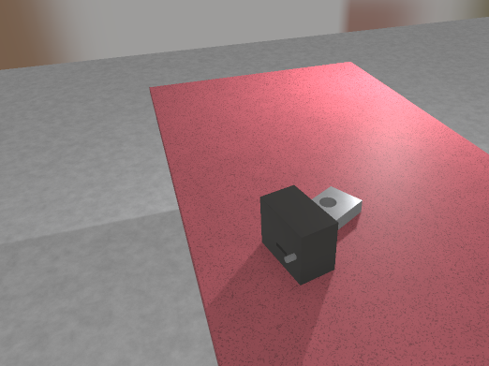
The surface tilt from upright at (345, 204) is 90 deg.
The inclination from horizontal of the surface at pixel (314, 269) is 90 deg.
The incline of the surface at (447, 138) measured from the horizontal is 0 deg.
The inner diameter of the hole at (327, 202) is 38mm.
